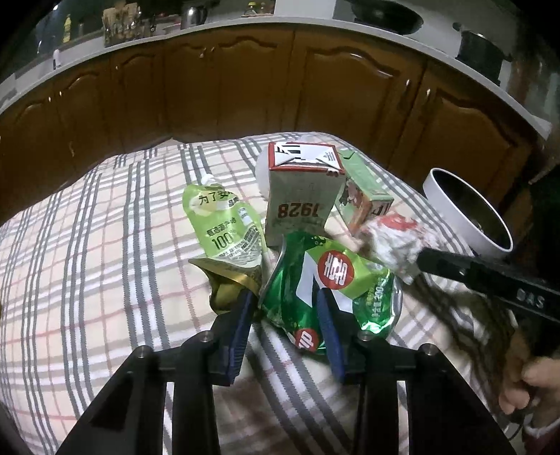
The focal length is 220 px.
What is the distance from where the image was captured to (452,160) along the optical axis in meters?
0.56

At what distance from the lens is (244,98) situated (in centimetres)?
85.0

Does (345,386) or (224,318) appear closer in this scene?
(224,318)

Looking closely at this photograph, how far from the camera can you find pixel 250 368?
124 mm

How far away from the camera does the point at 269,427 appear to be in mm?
96

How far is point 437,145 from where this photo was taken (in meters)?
0.56

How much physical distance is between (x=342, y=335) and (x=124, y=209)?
246mm

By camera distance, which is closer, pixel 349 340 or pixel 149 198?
pixel 349 340

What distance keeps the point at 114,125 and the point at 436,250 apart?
1416 millimetres

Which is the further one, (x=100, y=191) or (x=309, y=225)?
(x=100, y=191)

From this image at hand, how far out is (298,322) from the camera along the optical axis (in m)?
0.12

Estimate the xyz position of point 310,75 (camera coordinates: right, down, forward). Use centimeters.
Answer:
(10.3, -54.2, 65.3)

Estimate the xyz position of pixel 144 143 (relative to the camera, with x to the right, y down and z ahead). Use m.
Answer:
(-0.845, -0.537, 1.135)

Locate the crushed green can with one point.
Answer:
[317, 290]

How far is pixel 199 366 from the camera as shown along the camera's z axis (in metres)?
0.06

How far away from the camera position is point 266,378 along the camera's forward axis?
0.12m

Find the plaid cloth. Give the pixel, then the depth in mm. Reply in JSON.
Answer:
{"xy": [103, 244], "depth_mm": 173}

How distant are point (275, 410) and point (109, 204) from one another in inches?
10.52

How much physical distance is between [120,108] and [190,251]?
1264 mm
